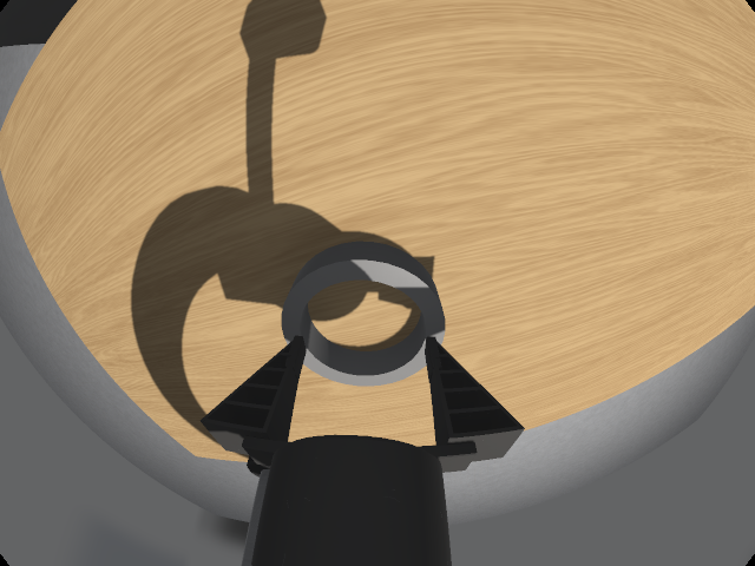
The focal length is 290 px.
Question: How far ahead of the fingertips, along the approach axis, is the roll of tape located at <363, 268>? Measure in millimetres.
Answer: 9 millimetres.

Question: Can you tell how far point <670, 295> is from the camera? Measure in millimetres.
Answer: 185 millimetres.

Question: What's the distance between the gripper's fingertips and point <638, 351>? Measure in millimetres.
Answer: 311 millimetres.

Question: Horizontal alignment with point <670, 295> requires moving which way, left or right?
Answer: Right.

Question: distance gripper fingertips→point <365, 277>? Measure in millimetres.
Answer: 41 millimetres.

